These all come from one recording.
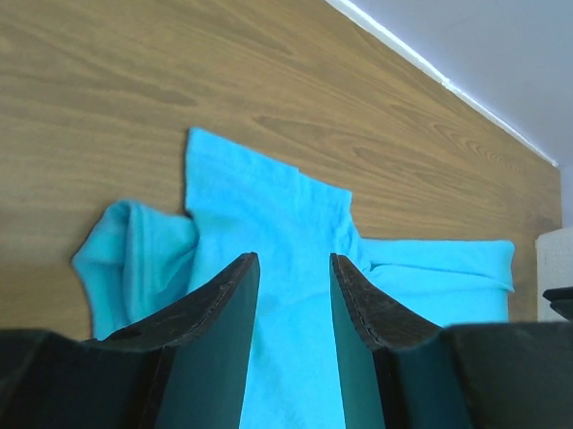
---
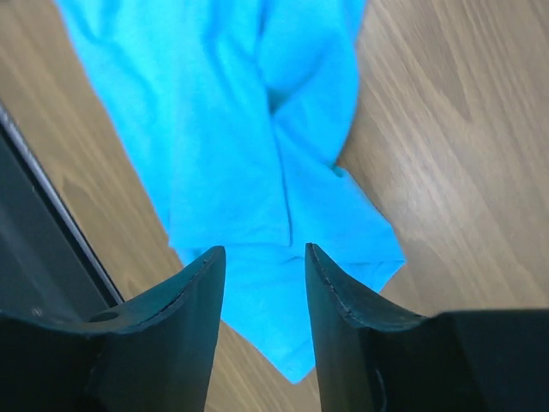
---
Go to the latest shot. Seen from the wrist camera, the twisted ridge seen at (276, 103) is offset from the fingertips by 0.006 meters right.
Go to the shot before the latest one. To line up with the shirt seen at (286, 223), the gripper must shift left.
